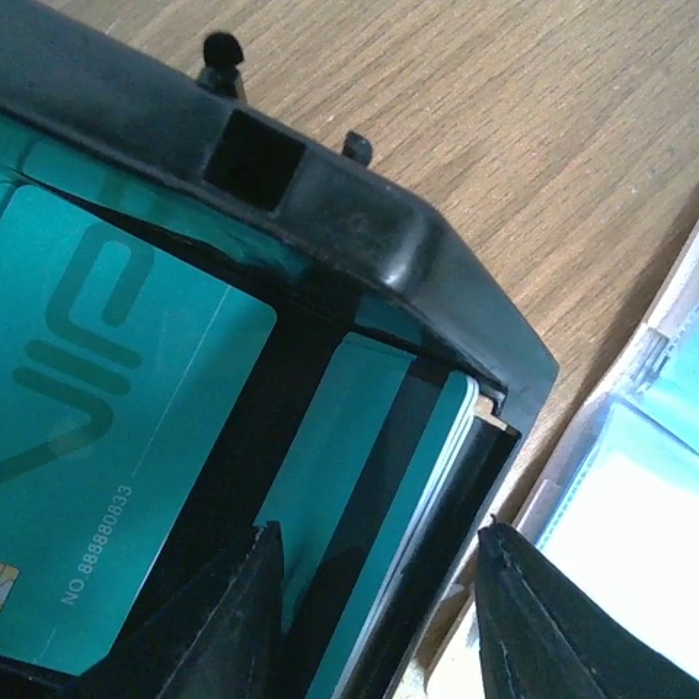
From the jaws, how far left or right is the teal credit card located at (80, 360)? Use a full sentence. Seen from the wrist camera, the teal credit card located at (80, 360) is offset from the fingertips by 5.7 cm to the left.
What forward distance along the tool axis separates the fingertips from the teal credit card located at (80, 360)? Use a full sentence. Projected onto the approach axis, the distance from the fingertips to the teal credit card located at (80, 360) comes to 2.7 cm.
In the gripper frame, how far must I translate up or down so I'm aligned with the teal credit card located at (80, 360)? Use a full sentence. In the end effector frame, the vertical misalignment between the approach axis and the teal credit card located at (80, 360) is 2.4 cm up.
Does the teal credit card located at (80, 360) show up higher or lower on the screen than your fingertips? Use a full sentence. In the frame, the teal credit card located at (80, 360) appears higher than the fingertips.
